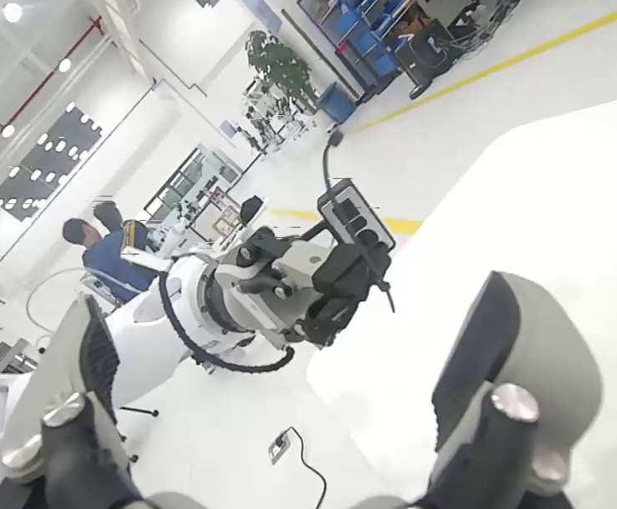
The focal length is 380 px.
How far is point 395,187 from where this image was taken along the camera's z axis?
2.823 metres

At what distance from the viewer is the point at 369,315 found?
638 mm

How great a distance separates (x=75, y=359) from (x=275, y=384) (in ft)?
7.233

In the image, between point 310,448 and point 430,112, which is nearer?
point 310,448

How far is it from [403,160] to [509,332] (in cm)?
314.5

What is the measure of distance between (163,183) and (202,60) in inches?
84.75

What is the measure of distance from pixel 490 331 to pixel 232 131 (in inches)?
269.86

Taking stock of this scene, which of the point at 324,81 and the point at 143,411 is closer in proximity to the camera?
the point at 143,411

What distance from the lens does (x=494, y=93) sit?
2661 mm

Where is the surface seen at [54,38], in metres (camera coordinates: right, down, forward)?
(-3.823, -3.225, 5.461)

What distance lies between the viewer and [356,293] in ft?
0.651

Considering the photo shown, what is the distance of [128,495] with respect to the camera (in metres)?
0.062

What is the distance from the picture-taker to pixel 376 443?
1.442 feet

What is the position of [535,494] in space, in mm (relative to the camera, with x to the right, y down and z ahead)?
(43, 46, 73)

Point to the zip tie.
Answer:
(386, 288)

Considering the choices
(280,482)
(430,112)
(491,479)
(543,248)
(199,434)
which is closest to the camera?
(491,479)

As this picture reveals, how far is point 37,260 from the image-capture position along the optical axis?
19.225 ft

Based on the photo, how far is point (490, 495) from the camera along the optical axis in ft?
0.208
